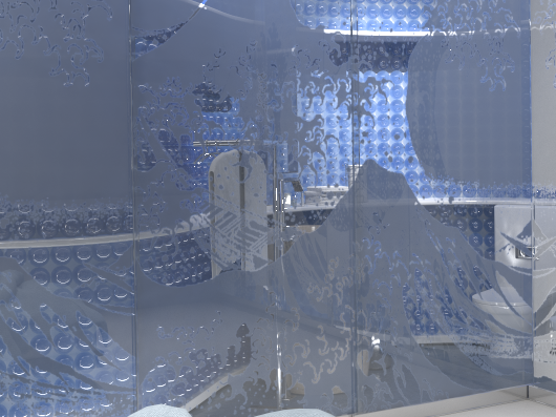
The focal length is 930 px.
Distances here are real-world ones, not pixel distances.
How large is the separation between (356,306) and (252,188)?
0.75 meters

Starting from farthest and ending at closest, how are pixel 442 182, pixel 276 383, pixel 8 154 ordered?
pixel 442 182, pixel 276 383, pixel 8 154

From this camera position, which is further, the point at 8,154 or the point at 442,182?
the point at 442,182

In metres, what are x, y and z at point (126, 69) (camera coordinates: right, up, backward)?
(-0.60, 0.55, -3.66)

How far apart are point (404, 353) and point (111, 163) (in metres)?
1.67

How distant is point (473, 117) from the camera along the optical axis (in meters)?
4.53

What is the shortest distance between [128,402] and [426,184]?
1.70m

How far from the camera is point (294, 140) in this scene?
13.3 ft

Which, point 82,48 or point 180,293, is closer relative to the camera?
point 82,48

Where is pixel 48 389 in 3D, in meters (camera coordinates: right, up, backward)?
(-0.89, -0.70, -3.57)

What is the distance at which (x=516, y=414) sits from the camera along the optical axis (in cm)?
453

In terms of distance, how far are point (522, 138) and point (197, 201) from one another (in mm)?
1797

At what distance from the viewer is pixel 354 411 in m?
4.28

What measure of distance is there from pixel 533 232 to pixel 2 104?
2.67 meters

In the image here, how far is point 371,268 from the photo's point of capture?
4264 millimetres

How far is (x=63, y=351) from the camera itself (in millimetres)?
3590

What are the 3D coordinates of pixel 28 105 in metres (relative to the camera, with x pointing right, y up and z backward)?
(-0.95, 0.39, -3.47)

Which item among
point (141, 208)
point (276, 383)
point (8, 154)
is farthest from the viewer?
point (276, 383)

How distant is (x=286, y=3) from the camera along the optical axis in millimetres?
3998

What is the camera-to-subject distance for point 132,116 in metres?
3.66

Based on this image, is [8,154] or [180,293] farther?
[180,293]

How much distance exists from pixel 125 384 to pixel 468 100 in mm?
2103

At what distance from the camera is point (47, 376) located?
3.56 meters
